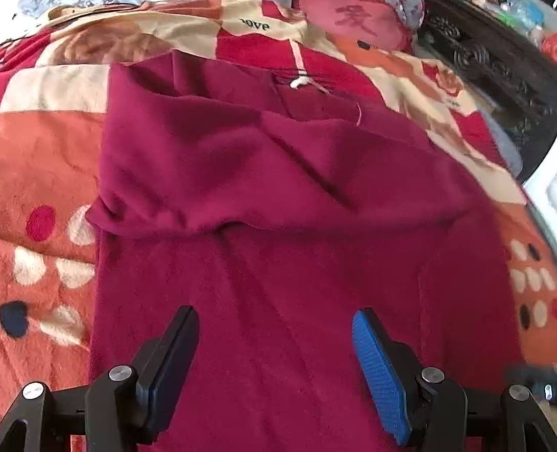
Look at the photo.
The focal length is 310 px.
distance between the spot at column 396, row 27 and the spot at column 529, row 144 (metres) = 0.579
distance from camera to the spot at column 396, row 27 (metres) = 0.778
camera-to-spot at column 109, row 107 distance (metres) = 0.219
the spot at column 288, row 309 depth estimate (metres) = 0.206
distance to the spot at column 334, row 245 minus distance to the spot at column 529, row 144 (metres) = -0.532
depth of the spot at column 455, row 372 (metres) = 0.203
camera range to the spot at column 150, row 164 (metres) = 0.216
